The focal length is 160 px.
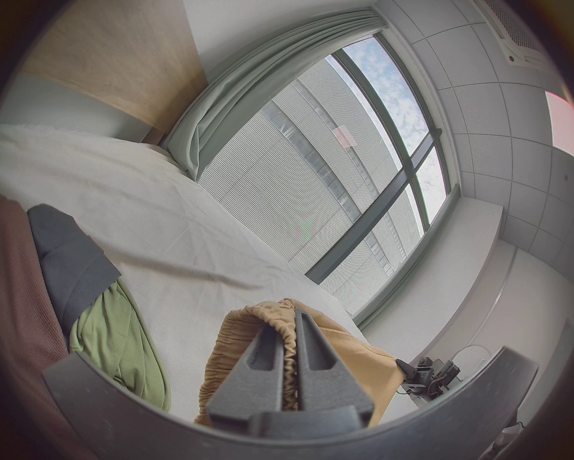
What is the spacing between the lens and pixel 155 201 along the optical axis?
350 mm

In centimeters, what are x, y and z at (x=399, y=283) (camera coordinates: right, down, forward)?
(142.3, 66.3, 163.2)

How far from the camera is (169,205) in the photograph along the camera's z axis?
0.406m

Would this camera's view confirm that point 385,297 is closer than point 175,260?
No

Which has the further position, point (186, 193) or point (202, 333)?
point (186, 193)

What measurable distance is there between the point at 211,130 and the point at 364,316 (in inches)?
91.75

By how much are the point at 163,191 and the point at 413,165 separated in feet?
7.023

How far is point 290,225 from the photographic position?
4.008 feet

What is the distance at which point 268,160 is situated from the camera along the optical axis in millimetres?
998

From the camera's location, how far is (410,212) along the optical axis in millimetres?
1581

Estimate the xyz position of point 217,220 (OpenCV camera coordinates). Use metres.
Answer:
(-0.311, -0.044, 0.667)

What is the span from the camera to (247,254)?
25.68 inches

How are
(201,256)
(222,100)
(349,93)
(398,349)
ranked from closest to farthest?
(201,256), (222,100), (349,93), (398,349)

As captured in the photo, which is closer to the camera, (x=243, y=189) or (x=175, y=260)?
(x=175, y=260)

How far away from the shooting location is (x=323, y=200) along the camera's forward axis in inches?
49.08

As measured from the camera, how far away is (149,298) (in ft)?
0.558

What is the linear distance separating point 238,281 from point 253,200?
74.1 centimetres

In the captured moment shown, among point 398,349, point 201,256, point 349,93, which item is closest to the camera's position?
point 201,256

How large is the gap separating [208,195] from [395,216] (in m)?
1.776

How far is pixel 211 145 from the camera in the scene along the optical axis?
0.782 meters

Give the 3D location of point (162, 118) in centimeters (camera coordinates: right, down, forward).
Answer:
(-63.8, -57.6, 55.4)

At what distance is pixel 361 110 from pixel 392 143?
514mm

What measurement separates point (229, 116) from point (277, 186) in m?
0.549
